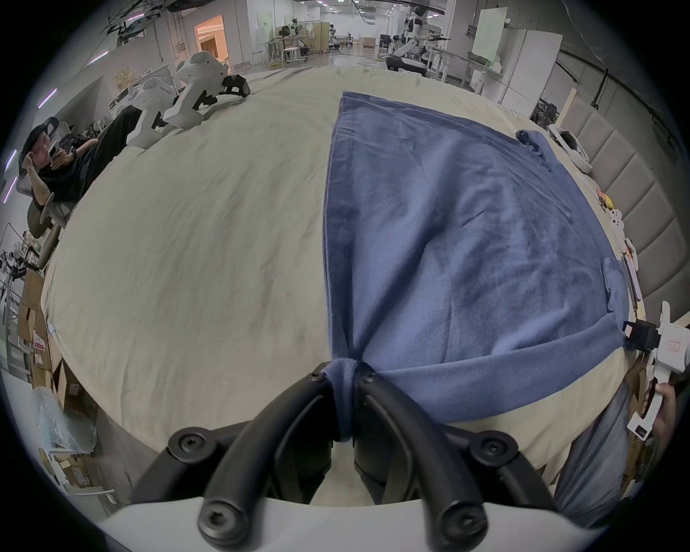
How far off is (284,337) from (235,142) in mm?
272

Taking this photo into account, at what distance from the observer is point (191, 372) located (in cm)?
10.5

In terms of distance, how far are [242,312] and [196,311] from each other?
0.040 m

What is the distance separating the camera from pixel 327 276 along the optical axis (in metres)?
0.135

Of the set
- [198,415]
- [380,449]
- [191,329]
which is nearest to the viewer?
[380,449]

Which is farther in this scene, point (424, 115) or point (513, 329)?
point (424, 115)

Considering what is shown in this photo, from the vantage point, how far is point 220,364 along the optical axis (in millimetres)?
109

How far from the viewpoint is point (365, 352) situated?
0.120m

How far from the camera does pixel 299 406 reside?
0.215 ft

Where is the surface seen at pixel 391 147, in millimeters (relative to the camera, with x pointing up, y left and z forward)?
(156, -56, 209)

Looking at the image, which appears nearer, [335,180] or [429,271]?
[429,271]

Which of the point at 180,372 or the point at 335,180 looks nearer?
the point at 180,372

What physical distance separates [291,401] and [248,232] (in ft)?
0.430

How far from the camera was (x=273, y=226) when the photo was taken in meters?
0.154

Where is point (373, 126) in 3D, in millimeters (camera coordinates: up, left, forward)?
(210, -39, 233)

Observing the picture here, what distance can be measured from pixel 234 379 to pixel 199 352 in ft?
0.107

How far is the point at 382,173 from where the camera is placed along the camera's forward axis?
185 mm

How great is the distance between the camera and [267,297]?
12.9cm

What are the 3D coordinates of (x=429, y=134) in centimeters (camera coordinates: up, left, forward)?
(20.9, -12.5, 23.6)

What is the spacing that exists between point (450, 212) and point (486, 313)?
0.096m

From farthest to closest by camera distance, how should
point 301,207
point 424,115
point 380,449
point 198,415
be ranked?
1. point 424,115
2. point 301,207
3. point 198,415
4. point 380,449

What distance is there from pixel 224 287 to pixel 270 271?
0.120 ft

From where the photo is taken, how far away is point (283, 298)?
0.426 feet
